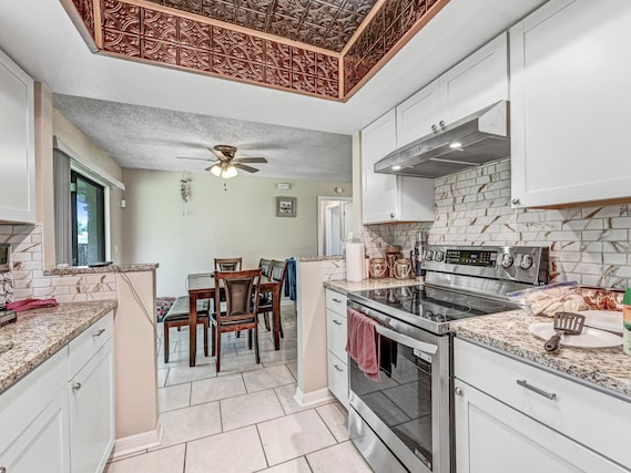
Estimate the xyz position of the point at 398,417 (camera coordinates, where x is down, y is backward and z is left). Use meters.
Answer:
(0.87, -1.40, -0.40)

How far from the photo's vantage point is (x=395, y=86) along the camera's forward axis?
1753 mm

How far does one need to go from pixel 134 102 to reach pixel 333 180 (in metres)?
3.84

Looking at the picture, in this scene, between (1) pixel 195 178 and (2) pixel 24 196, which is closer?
(2) pixel 24 196

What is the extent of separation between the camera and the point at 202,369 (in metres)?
2.81

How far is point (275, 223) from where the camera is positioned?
17.5 feet

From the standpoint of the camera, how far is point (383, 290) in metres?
1.87

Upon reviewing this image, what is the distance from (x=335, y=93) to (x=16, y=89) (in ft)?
5.46

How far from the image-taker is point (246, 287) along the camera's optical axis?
2875mm

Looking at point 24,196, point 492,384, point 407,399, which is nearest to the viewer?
point 492,384

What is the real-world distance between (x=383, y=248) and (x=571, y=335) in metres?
1.70

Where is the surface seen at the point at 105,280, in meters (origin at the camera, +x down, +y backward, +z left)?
(0.26, -1.78, 1.23)

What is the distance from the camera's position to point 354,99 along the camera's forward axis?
1.90 meters

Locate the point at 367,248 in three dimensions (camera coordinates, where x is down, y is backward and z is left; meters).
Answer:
(0.10, -2.53, -0.45)

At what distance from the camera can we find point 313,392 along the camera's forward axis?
2.23 meters

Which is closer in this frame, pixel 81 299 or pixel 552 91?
pixel 552 91

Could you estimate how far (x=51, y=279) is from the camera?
171 centimetres

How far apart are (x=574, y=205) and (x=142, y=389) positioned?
2.46 metres

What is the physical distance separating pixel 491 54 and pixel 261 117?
1500 mm

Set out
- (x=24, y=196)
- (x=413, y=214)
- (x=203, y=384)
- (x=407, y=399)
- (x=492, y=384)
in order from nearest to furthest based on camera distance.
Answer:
(x=492, y=384), (x=407, y=399), (x=24, y=196), (x=413, y=214), (x=203, y=384)

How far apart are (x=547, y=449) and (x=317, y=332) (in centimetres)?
158

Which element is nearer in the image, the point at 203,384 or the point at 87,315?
the point at 87,315

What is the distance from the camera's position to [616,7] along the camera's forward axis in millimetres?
918
